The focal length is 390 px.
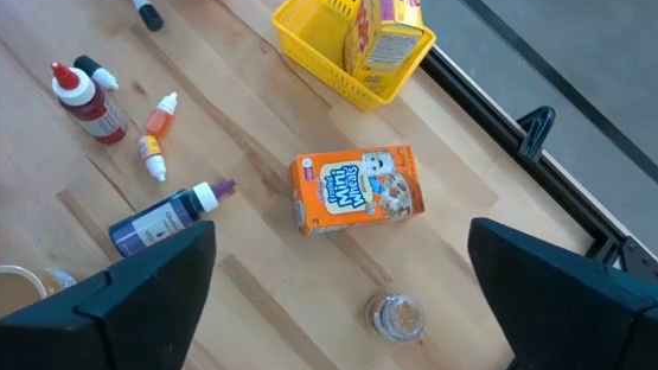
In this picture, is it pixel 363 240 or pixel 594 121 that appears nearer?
pixel 363 240

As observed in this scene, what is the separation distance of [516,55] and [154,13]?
1.600 metres

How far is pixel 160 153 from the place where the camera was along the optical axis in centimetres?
37.6

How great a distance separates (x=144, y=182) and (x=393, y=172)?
24.9 cm

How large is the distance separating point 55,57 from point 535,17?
6.210ft

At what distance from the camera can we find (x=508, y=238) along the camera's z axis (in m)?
0.092

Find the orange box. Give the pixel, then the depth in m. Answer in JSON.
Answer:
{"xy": [356, 189], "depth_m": 0.377}

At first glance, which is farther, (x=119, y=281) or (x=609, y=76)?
(x=609, y=76)

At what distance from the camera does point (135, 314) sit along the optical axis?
66 millimetres

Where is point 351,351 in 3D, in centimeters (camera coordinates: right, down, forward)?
(2.1, 16.1, 37.9)

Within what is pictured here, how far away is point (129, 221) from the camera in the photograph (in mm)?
337

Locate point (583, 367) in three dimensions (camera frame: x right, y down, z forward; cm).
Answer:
(4.6, 3.3, 7.2)

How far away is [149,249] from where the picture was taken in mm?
84

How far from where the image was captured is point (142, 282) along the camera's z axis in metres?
0.069

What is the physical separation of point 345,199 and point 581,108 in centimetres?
164.6

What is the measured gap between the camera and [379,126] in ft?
1.470

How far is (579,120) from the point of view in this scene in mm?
1591
